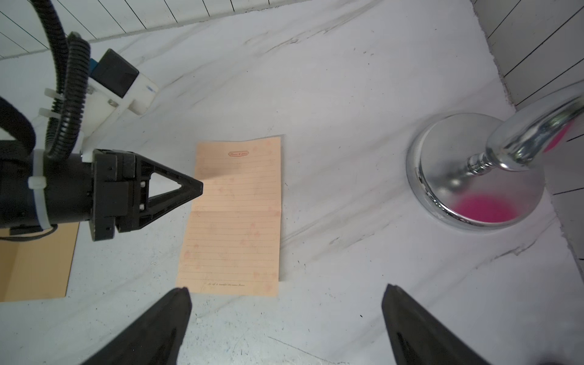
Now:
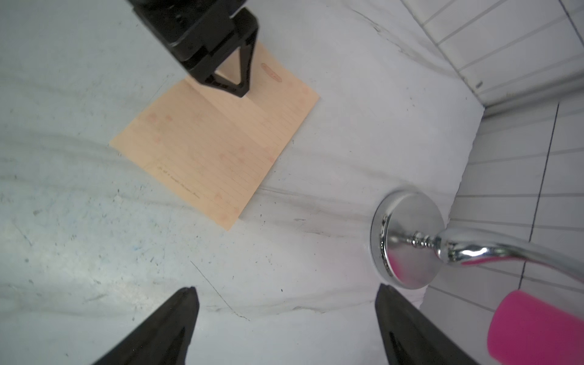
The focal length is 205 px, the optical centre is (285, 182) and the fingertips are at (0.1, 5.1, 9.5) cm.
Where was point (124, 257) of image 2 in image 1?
[223, 361]
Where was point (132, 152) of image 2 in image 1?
[189, 286]
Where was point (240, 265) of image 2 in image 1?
[308, 315]
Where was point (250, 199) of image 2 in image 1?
[279, 258]
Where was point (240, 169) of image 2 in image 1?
[259, 241]
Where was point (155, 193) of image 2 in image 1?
[217, 299]
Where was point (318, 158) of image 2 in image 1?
[315, 177]
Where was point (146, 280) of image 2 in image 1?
out of view
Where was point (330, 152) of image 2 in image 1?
[322, 164]
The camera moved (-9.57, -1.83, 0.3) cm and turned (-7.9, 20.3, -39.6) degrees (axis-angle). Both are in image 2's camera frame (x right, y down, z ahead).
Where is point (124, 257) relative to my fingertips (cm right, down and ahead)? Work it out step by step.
Same point in image 1: (223, 361)
Lens distortion: small, but non-square pixels can throw off triangulation
Estimated depth ≈ 20.8 cm
Right of the camera ≈ -16.4 cm
Down from the camera ≈ 7.1 cm
Offset = (right, down, depth) − fingertips = (-16.4, 7.1, 20.8) − (0.1, 5.1, 9.5) = (-16.5, 2.0, 11.3) cm
If I closed now, would that point be between the fingertips? no
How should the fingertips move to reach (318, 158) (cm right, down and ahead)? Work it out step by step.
Same point in image 1: (315, 177)
Lens distortion: small
Without the rotation = (315, 177) rotated by (7.9, -20.3, 39.6) degrees = (253, 146)
Parallax in x = 253 − 318 = -65 px
Pixels from centre = 253 − 285 = -32 px
Depth = (focal length × move right − pixels from centre × move ahead) ÷ parallax = (205 × (-9.57) − (-32) × 0.3) ÷ (-65) = (-1961.85 − (-9.6)) ÷ (-65) = -1952.25 ÷ (-65) = 30.0 cm
Right of the camera ≈ 4.9 cm
Down from the camera ≈ -3.3 cm
Offset = (right, down, depth) − fingertips = (4.9, -3.3, 30.0) − (0.1, 5.1, 9.5) = (4.8, -8.4, 20.5) cm
If I closed now, would that point be between the fingertips? no
